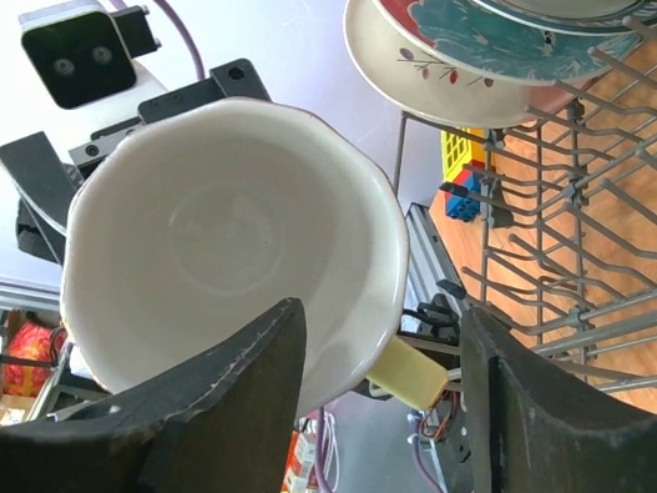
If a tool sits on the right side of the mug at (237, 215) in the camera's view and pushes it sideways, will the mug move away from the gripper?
yes

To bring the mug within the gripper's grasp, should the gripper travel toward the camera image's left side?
yes

